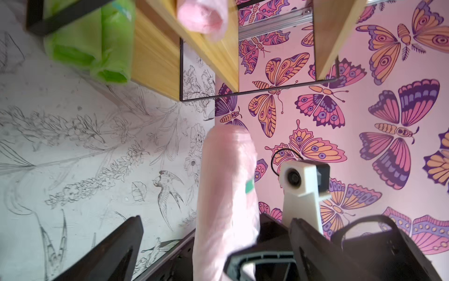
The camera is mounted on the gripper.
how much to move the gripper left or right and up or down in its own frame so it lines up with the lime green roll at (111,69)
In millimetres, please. Go 146 mm left and 69 mm up.
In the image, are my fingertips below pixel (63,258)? No.
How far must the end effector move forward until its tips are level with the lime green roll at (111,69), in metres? I'd say 0.171 m.
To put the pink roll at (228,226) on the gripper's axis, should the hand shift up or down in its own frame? The gripper should go down.
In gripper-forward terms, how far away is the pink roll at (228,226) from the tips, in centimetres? The pink roll at (228,226): 1.5 cm.
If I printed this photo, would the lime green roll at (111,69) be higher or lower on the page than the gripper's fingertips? The lime green roll at (111,69) is higher in the photo.
